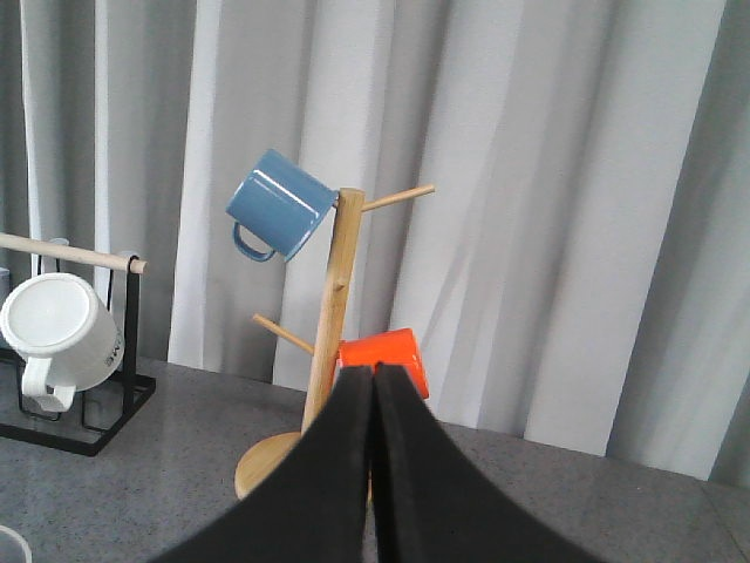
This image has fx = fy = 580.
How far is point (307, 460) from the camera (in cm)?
7.7
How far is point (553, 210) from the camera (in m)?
0.629
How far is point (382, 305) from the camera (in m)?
0.695
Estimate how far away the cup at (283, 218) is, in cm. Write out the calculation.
True size ≈ 6.6 cm
Opposite edges: (239, 188), (308, 236)
Size in the image = √((308 − 239)² + (236 − 188)²) = 84 px
Distance = focal length × true size / size in the image = 580 × 6.6 / 84 = 45.6 cm
